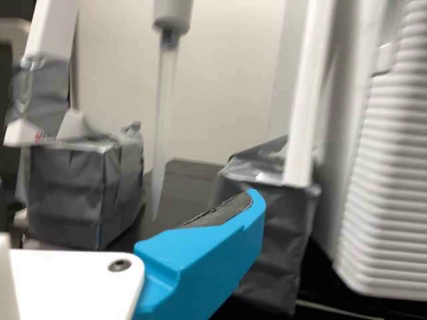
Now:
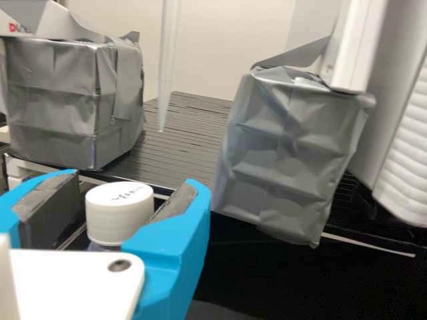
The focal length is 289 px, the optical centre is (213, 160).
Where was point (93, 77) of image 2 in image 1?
[100, 173]
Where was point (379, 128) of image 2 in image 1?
[333, 208]
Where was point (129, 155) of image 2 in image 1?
[129, 232]
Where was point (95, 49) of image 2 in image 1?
[102, 152]
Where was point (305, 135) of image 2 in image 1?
[270, 218]
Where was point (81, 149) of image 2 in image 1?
[89, 231]
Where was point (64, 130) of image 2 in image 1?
[75, 216]
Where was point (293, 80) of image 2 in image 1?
[256, 176]
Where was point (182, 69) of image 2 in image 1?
[180, 139]
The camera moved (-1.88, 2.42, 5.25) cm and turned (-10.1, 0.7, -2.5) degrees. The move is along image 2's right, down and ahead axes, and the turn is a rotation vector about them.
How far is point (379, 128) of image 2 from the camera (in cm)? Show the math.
In image 1: (333, 208)
Lens distortion: small
Corrected for the turn = (333, 208) rotated by (10.1, -0.7, 2.5) degrees = (326, 162)
Disparity in x = 326 − 379 = -53 px
Pixels from centre = 326 − 213 = 113 px
Depth = (focal length × move right − pixels from centre × move ahead) / disparity = (289 × (-1.88) − 113 × 5.25) / (-53) = (-543.32 − 593.25) / (-53) = -1136.57 / (-53) = 21.4 cm
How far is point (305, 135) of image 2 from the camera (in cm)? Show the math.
In image 1: (270, 218)
Lens distortion: small
Corrected for the turn = (270, 218) rotated by (10.1, -0.7, 2.5) degrees = (264, 169)
Disparity in x = 264 − 305 = -41 px
Pixels from centre = 264 − 213 = 51 px
Depth = (focal length × move right − pixels from centre × move ahead) / disparity = (289 × (-1.88) − 51 × 5.25) / (-41) = (-543.32 − 267.75) / (-41) = -811.07 / (-41) = 19.8 cm
